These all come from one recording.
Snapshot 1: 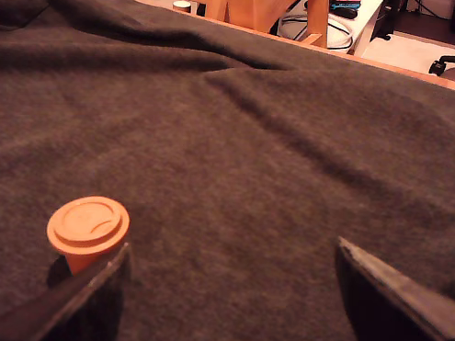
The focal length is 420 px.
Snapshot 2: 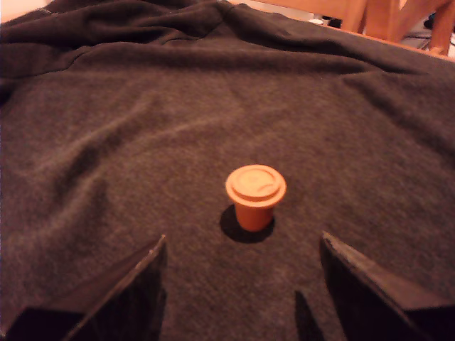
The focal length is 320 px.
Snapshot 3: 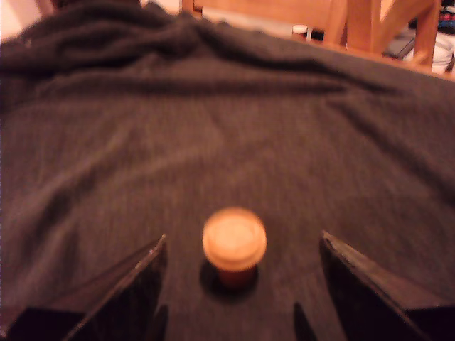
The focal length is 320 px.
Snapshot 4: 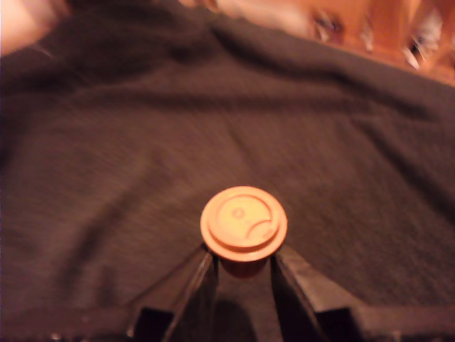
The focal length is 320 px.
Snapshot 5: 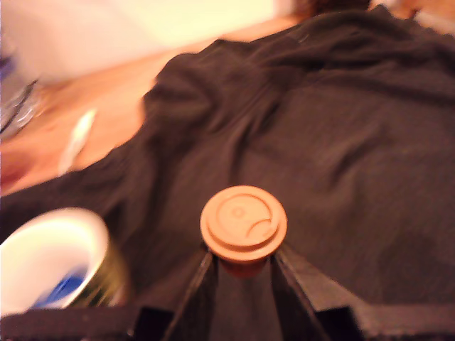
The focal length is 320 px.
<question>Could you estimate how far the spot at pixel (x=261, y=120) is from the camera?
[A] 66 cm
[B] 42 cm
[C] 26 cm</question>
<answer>B</answer>
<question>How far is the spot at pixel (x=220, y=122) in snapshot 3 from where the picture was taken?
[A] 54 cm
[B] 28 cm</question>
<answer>B</answer>
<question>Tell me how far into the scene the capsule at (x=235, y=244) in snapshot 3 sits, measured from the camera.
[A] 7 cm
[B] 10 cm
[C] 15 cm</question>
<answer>C</answer>
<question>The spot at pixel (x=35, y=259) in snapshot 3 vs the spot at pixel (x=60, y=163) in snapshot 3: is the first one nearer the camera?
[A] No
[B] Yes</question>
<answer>B</answer>
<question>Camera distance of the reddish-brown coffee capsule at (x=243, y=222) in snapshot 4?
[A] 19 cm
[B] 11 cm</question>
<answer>B</answer>
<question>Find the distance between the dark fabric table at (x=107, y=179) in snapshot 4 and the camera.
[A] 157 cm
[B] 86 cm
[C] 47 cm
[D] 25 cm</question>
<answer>D</answer>
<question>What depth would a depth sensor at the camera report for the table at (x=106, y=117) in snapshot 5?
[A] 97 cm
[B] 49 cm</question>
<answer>B</answer>
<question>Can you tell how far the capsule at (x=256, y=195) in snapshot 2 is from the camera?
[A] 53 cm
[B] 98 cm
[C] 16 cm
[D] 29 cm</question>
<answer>C</answer>
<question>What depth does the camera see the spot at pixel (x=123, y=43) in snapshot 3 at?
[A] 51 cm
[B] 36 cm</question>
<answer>B</answer>
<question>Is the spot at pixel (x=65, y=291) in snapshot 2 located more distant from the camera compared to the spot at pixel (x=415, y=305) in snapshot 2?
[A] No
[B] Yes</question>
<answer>B</answer>
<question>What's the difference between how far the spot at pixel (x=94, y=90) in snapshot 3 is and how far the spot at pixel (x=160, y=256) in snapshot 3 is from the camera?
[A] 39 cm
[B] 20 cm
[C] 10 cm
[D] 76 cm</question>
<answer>B</answer>
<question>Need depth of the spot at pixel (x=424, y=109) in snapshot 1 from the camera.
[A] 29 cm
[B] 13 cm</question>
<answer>A</answer>
